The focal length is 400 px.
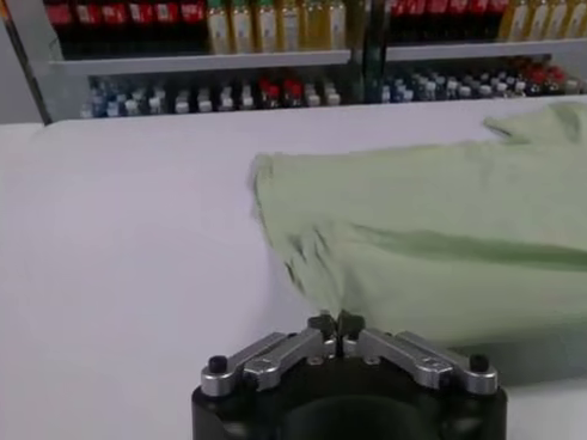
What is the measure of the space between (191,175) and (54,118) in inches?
38.10

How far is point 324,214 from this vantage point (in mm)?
388

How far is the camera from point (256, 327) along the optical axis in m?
0.288

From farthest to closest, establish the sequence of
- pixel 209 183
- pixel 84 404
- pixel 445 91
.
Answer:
1. pixel 445 91
2. pixel 209 183
3. pixel 84 404

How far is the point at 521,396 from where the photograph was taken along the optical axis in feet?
0.835

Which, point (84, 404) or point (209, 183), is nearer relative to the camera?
point (84, 404)

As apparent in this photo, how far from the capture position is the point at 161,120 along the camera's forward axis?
0.596 metres

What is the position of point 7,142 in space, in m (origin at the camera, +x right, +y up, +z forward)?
(-0.379, 0.102, 0.539)

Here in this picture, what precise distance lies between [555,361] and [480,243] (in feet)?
0.361

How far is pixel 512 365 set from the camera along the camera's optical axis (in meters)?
0.265

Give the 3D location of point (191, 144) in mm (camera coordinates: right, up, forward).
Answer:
(-134, 100, 529)

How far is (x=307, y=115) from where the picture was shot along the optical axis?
605mm

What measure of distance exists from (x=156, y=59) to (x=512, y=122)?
100.9 cm

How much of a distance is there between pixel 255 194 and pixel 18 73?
1847 millimetres

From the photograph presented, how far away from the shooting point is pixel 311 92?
1381 millimetres

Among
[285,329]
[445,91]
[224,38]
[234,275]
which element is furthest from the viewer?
[445,91]

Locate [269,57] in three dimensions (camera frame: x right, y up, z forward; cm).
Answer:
(-7.3, 49.9, 122.7)

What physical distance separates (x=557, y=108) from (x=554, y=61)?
1382 mm

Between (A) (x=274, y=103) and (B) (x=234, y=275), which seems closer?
(B) (x=234, y=275)

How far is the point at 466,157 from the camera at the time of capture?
47.2 cm

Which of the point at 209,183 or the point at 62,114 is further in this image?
the point at 62,114

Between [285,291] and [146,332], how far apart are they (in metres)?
0.106

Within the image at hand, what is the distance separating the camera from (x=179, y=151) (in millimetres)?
514
